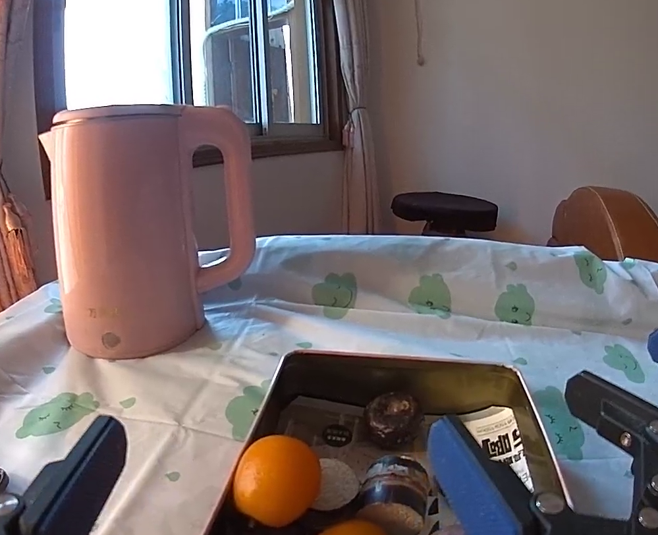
Prompt: For the log: distance between the pink kettle located at [143, 234] and the pink rectangular tin located at [396, 364]? Report lengths in cm. Format: JSON
Response: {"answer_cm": 21.8}

Prompt: Need the closer of the point at [448, 528] and the pink kettle located at [143, 234] to the camera. Format: JSON
Response: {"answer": "point at [448, 528]"}

Prompt: Could you tell me how far apart the point at [276, 10] and the point at [457, 364] really are? Report lengths in cm. Format: JSON
Response: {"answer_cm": 214.8}

Prompt: For this image, is the pink rectangular tin located at [396, 364] less than 39cm away from the camera? Format: JSON
Response: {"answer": true}

